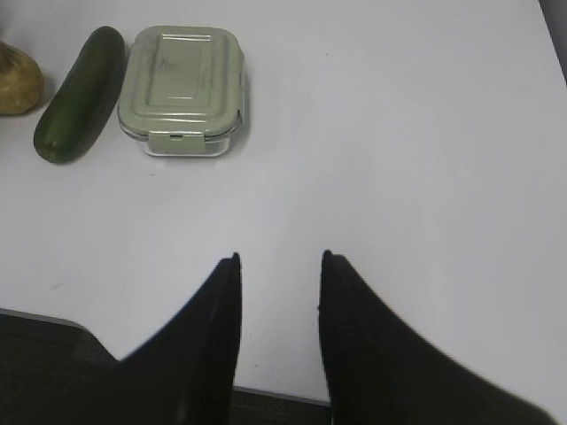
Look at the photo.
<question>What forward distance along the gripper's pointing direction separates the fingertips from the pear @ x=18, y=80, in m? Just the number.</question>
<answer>0.309</answer>
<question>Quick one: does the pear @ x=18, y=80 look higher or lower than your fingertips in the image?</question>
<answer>higher</answer>
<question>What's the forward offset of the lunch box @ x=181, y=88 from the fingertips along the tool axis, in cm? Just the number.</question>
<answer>28.7</answer>
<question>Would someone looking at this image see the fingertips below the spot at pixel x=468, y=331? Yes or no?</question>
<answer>no</answer>
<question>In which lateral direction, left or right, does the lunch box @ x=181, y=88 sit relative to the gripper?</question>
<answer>left</answer>
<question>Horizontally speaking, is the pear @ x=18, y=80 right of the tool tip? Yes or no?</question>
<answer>no</answer>
